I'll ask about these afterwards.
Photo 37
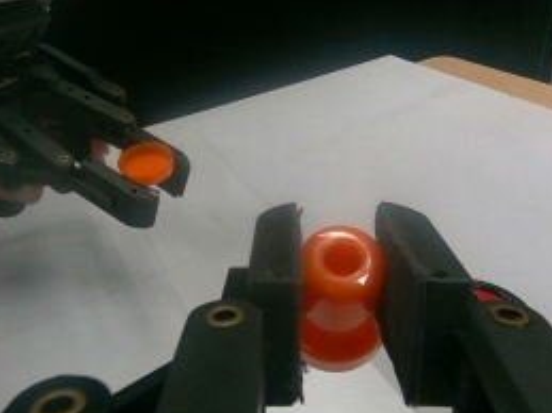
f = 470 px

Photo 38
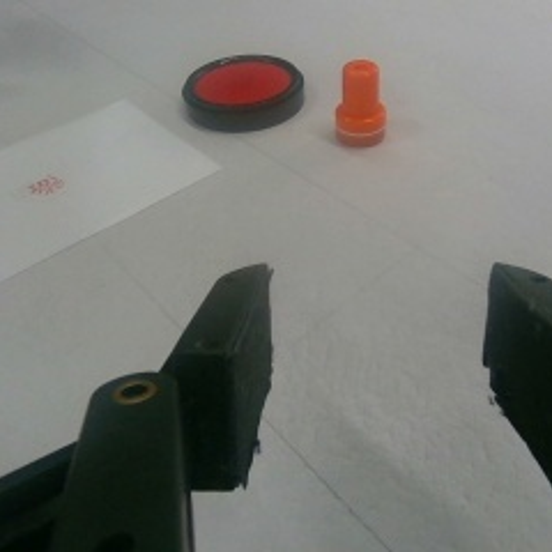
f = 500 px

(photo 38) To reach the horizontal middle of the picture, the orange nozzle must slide left.
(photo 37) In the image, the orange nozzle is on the left.
